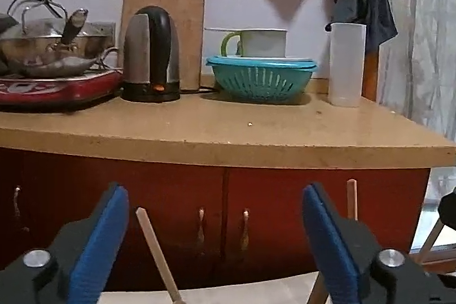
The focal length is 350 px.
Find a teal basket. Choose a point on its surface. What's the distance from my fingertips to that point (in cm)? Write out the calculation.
Where the fingertips would meet: at (215, 194), depth ≈ 13.1 cm
Teal basket: at (261, 81), depth ≈ 82.0 cm
Forward = object depth - fingertip depth = 82.0 - 13.1 = 68.9 cm
Right of the fingertips ≈ 10.9 cm
Down from the fingertips ≈ -8.6 cm
Distance = sqrt(forward^2 + right^2 + down^2) = sqrt(68.9^2 + 10.9^2 + (-8.6)^2) = 70.3 cm
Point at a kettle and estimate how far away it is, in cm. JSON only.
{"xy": [152, 38], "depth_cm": 79.2}
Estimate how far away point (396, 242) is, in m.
0.556
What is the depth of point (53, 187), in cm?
57.1
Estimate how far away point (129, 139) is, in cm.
53.1
